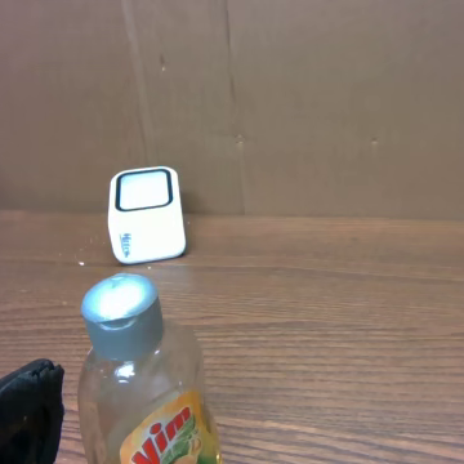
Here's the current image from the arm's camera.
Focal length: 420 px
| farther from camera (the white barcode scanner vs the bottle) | The white barcode scanner |
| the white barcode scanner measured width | 8.6 cm |
